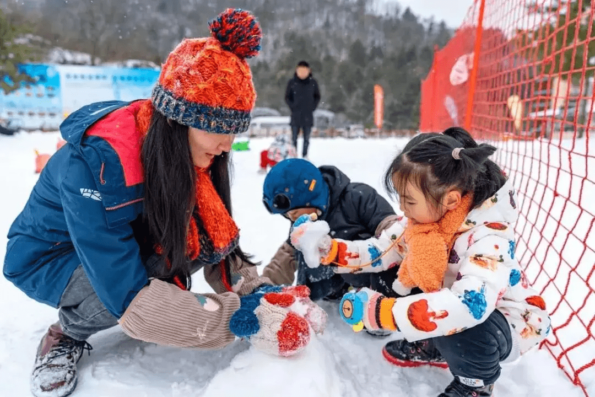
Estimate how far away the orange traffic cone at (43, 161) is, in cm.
448.2
